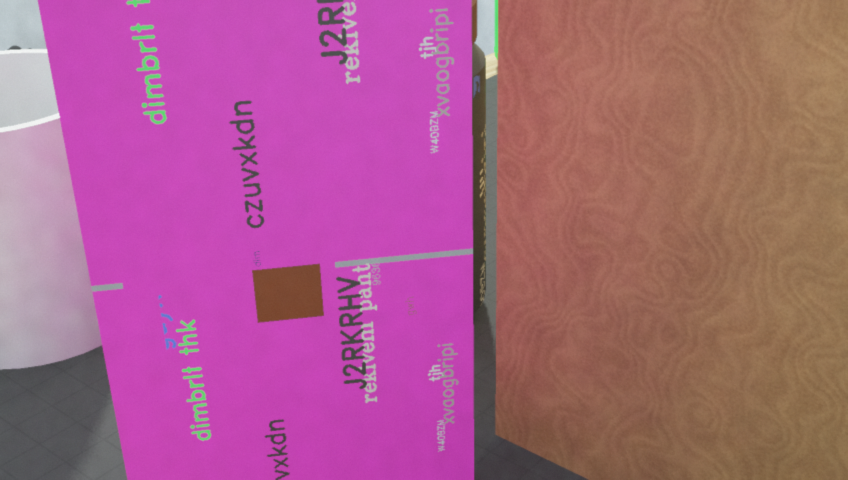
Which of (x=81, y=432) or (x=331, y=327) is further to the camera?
(x=81, y=432)

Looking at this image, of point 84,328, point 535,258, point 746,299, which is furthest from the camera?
point 84,328

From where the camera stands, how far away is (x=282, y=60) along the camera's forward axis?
18.1 cm

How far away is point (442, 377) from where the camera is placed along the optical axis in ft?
0.70

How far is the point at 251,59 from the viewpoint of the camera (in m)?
0.18

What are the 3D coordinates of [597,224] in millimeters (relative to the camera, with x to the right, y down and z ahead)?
(39, -3, 261)

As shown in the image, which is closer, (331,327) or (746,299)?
(331,327)

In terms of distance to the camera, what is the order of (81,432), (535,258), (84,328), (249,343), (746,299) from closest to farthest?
1. (249,343)
2. (746,299)
3. (535,258)
4. (81,432)
5. (84,328)

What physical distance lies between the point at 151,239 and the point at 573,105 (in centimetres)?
10.3

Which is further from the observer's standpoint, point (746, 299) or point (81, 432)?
point (81, 432)

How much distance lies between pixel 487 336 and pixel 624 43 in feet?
0.45

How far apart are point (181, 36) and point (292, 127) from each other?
0.074 feet

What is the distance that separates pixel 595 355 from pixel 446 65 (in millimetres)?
113

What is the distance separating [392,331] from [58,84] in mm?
71

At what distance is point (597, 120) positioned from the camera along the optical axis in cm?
25.0

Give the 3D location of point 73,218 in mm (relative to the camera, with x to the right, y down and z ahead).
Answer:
(-101, -6, 334)

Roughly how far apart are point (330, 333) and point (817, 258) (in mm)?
98

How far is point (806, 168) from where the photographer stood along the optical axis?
222mm

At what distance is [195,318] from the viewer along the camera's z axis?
0.658 feet

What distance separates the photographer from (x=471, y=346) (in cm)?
21.3

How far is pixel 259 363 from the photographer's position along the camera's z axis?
8.15 inches

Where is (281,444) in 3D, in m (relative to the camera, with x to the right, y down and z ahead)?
(-0.027, 0.038, 0.216)

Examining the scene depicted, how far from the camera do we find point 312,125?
187mm
